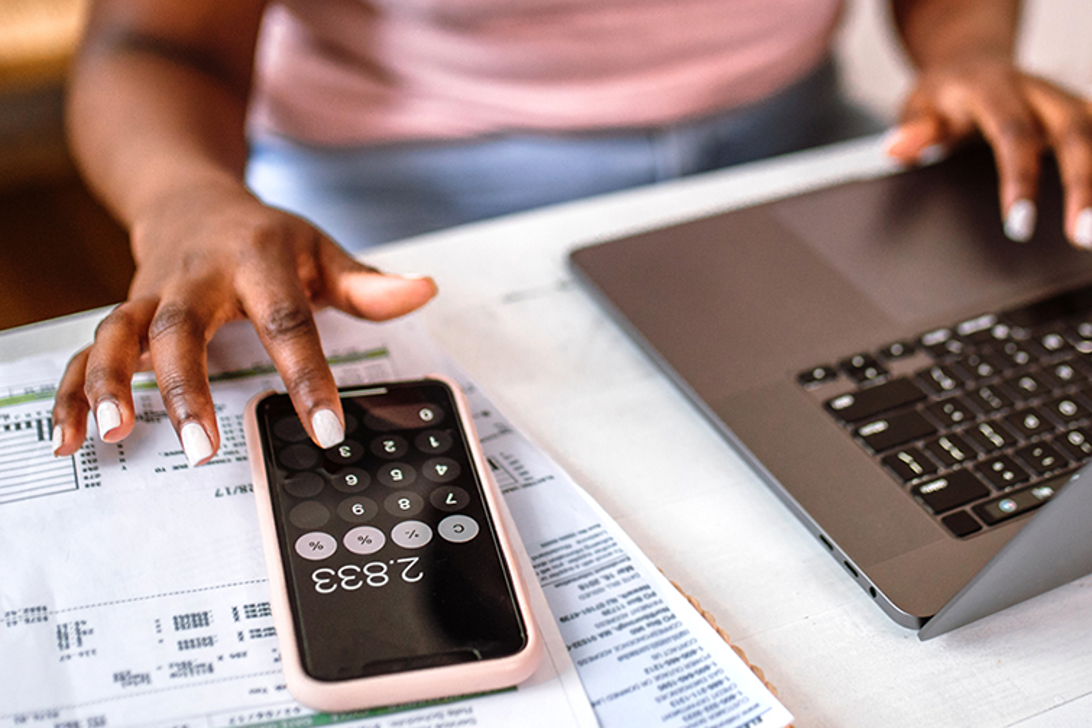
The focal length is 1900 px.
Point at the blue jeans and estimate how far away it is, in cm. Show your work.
Position in the image: (530, 162)
Endpoints: (263, 197), (872, 120)
Size in the image = sqrt((872 - 263)^2 + (197 - 120)^2) = 614 px
Physical size: about 34.9 cm
Depth = focal length * physical size / size in the image = 1900 * 34.9 / 614 = 108.0 cm
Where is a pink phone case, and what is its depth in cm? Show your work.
Position in the image: (394, 682)
Endpoints: (249, 460), (508, 685)
Size in the image = sqrt((508 - 249)^2 + (685 - 460)^2) = 343 px
Physical size: about 11.2 cm
Depth = focal length * physical size / size in the image = 1900 * 11.2 / 343 = 62.0 cm
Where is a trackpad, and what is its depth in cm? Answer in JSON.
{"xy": [965, 236], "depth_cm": 88.4}
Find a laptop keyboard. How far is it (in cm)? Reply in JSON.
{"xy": [1039, 381], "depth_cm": 78.3}
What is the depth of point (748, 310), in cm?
81.5
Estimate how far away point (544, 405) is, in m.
0.778
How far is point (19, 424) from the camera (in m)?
0.705
